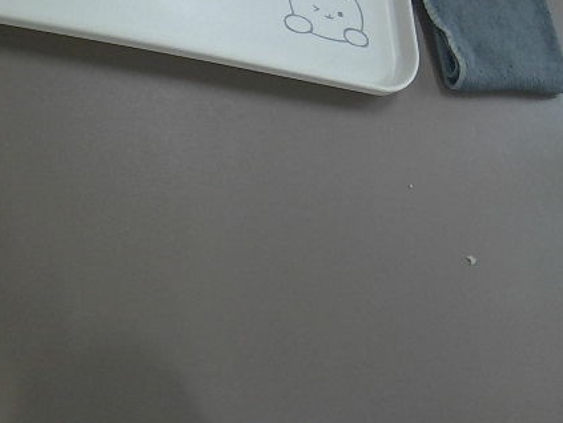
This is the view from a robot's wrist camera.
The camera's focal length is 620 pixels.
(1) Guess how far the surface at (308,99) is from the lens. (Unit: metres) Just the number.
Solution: 0.359
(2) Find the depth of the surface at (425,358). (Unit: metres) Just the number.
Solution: 0.345
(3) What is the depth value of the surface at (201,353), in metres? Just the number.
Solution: 0.283
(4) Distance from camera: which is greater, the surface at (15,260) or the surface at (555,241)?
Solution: surface at (555,241)
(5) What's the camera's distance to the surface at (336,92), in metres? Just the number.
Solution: 0.370
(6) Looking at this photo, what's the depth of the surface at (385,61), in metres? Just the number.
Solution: 0.394
